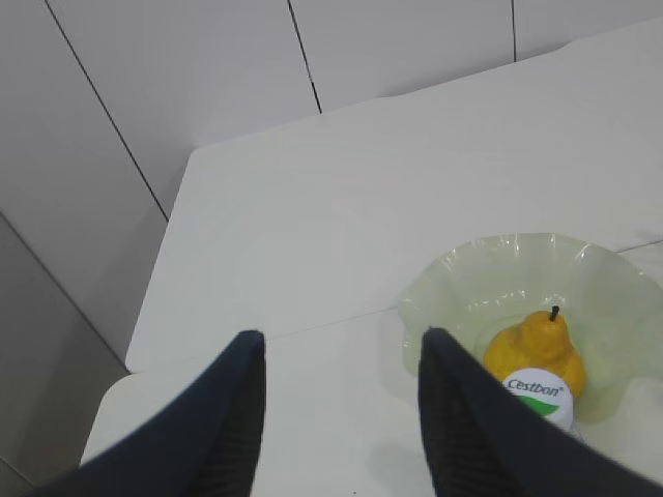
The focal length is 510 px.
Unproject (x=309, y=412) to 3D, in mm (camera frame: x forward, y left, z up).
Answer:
(474, 21, -167)

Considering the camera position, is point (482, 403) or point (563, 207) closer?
point (482, 403)

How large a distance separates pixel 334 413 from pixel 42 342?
943 mm

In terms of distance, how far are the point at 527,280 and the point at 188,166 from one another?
0.71m

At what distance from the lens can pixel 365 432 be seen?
44.2 centimetres

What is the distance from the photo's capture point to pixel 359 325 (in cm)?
54.5

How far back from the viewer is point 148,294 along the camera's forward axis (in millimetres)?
688

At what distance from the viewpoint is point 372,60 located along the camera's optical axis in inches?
39.26

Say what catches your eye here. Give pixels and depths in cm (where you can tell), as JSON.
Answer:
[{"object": "water bottle", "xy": [538, 391]}, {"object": "white table", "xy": [342, 207], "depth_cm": 74.3}]

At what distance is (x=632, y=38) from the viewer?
37.31 inches

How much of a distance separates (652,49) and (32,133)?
116.1cm

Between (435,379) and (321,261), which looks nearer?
(435,379)

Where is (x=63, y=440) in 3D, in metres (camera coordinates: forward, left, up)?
(1.138, 0.594, -0.462)

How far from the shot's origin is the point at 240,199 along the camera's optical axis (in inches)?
33.05

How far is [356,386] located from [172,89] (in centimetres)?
73.6

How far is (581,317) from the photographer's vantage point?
18.70 inches

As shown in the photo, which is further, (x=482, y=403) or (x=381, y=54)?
(x=381, y=54)

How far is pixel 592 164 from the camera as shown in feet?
2.21
